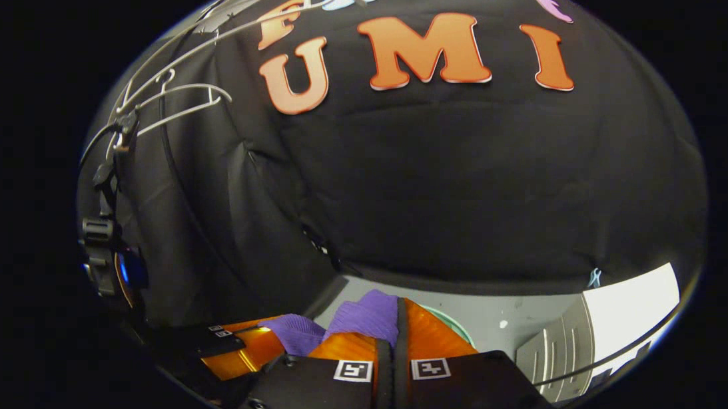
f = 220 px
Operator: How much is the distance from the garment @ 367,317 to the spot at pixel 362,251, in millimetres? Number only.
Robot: 956
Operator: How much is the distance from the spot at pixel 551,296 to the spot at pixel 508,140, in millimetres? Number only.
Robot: 867
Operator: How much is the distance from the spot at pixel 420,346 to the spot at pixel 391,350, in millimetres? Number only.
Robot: 14
